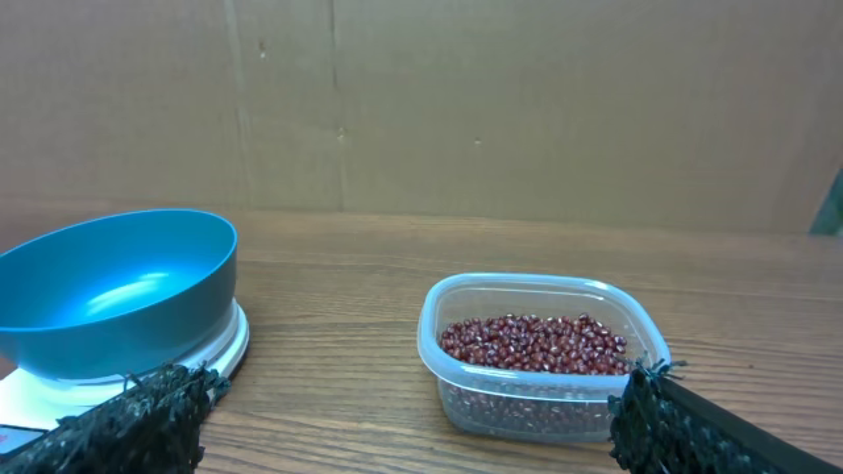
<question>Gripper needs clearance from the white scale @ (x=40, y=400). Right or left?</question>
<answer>right</answer>
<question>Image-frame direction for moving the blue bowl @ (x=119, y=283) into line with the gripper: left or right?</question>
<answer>right</answer>
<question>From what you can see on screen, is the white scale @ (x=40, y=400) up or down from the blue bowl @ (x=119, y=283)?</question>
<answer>down</answer>
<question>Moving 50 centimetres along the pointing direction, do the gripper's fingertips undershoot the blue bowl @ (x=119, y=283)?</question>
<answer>no</answer>
